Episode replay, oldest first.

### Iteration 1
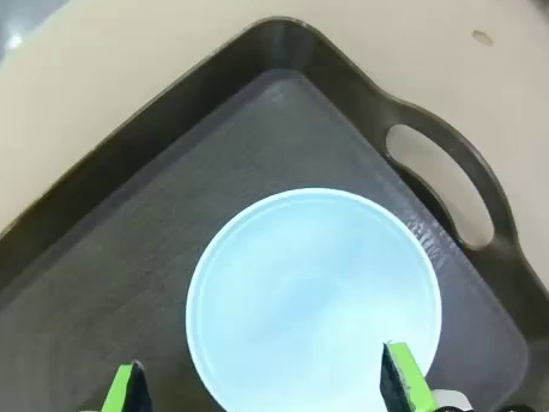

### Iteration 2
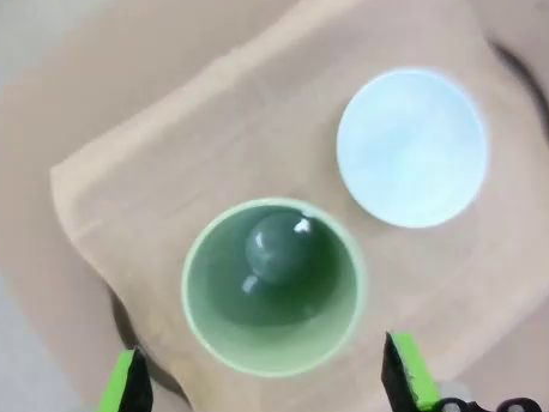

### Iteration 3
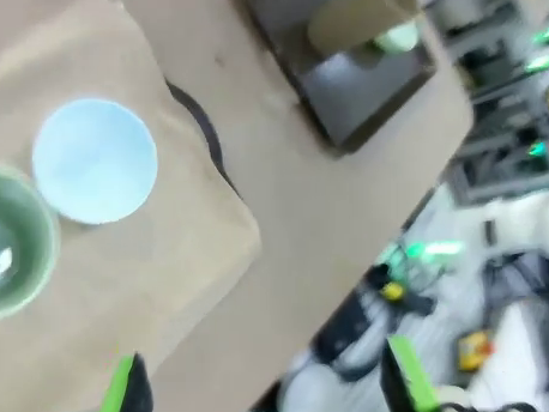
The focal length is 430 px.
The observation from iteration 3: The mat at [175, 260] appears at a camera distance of forty-three centimetres.
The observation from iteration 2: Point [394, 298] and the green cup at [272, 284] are eleven centimetres apart.
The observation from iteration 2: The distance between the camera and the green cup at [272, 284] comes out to thirty-five centimetres.
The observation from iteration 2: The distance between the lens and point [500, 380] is thirty-six centimetres.
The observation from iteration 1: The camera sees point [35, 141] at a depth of twenty-eight centimetres.
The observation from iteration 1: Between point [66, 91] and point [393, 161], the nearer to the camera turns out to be point [393, 161].
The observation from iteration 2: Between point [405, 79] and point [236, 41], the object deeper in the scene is point [236, 41].
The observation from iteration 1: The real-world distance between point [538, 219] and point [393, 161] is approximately ten centimetres.
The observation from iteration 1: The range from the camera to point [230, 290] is twenty centimetres.
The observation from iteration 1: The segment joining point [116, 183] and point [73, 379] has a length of thirteen centimetres.
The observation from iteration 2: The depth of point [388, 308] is thirty-six centimetres.
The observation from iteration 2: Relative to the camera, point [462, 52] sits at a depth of thirty-four centimetres.
